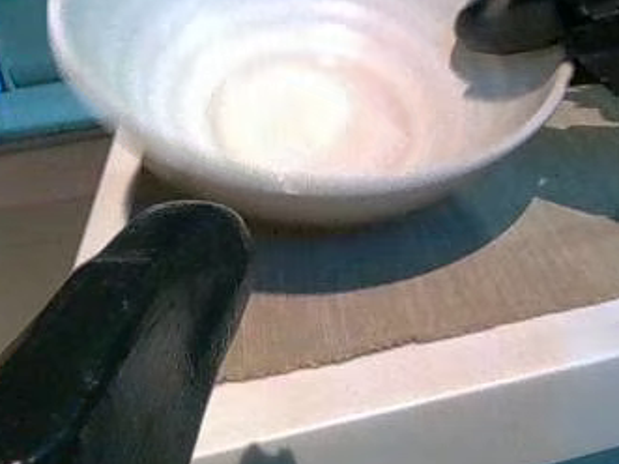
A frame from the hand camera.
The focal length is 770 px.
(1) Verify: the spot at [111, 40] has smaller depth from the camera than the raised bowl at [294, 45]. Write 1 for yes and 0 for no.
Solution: 1
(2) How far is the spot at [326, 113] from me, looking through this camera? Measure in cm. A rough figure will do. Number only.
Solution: 29
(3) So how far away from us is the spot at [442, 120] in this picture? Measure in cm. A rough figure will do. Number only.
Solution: 28
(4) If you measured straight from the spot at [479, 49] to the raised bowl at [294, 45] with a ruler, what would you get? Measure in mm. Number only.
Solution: 75
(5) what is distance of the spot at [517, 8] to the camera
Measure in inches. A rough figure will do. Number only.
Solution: 9
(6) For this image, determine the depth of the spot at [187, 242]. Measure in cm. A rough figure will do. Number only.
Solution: 9
